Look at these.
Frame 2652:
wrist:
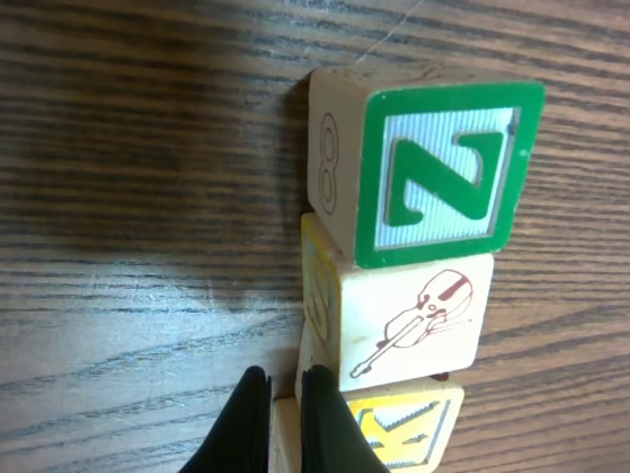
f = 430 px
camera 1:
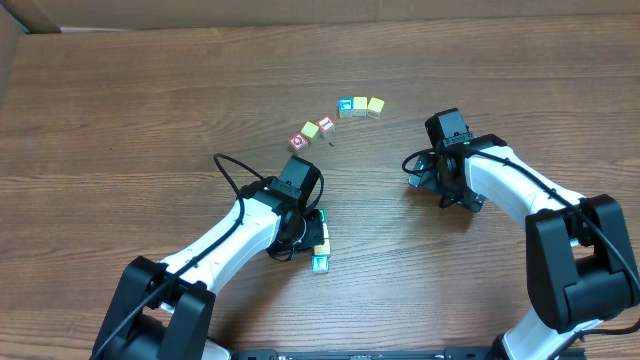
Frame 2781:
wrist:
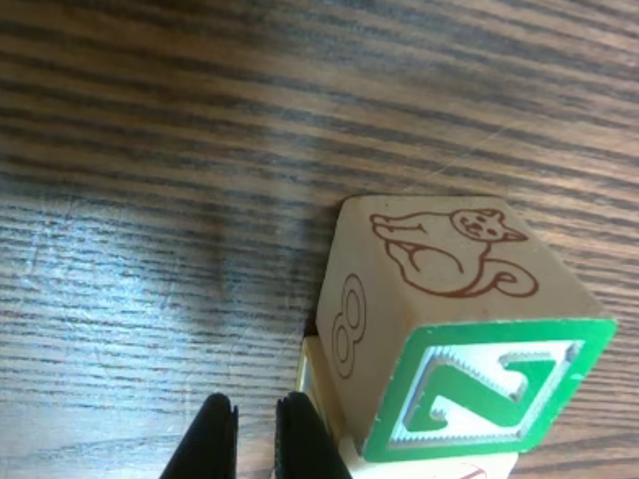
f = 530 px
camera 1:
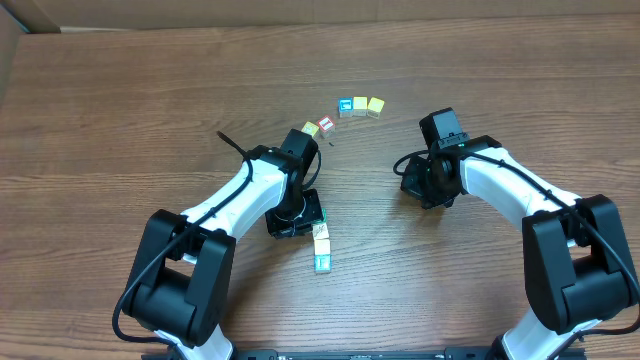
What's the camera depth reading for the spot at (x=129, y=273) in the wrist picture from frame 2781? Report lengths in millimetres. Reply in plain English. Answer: The spot at (x=129, y=273) in the wrist picture from frame 2781 sits about 89 mm away.
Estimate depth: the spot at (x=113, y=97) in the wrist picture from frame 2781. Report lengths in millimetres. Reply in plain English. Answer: 71 mm, roughly.
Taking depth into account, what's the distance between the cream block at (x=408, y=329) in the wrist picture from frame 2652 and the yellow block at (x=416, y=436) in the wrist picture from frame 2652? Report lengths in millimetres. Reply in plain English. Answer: roughly 33 mm
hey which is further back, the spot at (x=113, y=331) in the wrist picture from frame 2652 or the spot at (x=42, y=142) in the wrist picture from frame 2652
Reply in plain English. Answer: Probably the spot at (x=113, y=331) in the wrist picture from frame 2652.
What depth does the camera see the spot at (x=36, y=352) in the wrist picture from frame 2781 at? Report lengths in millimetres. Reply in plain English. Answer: 95 mm.
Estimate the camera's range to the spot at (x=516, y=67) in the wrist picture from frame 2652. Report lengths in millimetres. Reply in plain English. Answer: The depth is 99 mm.
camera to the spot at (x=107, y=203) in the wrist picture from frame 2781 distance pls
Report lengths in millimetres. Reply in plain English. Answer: Roughly 80 mm.
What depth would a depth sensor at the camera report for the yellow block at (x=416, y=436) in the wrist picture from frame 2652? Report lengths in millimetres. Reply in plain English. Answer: Looks like 100 mm.
